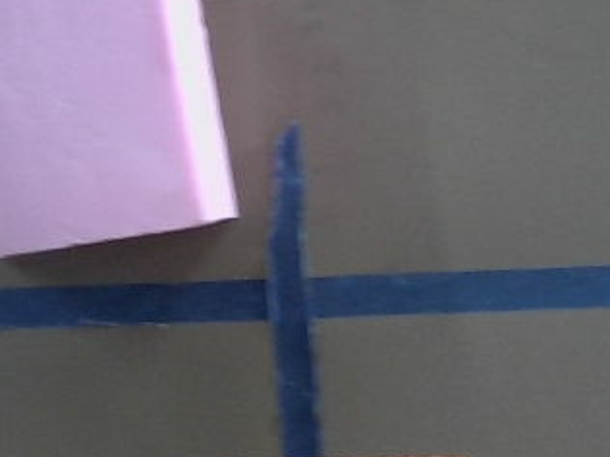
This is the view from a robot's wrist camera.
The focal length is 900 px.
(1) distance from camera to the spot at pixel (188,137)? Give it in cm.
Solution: It's about 15.7 cm away.
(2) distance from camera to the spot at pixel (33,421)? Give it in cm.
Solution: It's about 21.6 cm away.
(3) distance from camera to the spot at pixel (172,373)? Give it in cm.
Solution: It's about 21.6 cm away.
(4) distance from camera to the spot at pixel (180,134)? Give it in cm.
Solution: It's about 15.7 cm away.
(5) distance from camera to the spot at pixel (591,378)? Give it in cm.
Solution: It's about 21.6 cm away.
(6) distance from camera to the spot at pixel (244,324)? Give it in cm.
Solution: It's about 21.6 cm away.
